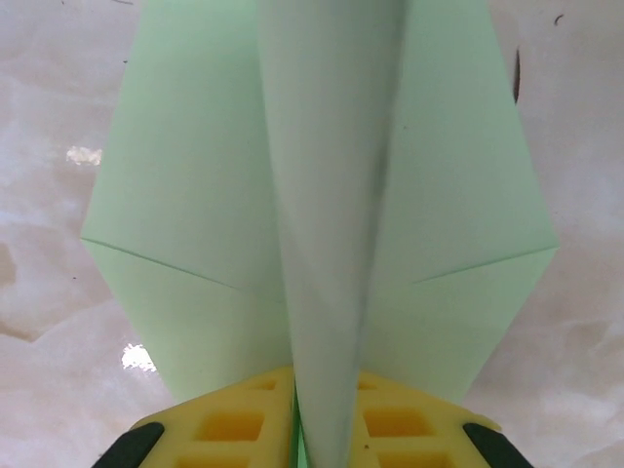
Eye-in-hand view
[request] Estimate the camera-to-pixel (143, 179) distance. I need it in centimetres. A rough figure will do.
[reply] 8 centimetres
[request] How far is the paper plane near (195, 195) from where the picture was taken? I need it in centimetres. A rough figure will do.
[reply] 8 centimetres
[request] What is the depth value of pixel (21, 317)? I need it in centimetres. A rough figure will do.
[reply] 9 centimetres
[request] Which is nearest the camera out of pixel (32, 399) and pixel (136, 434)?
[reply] pixel (136, 434)
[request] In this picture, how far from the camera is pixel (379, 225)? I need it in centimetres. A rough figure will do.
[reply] 9 centimetres
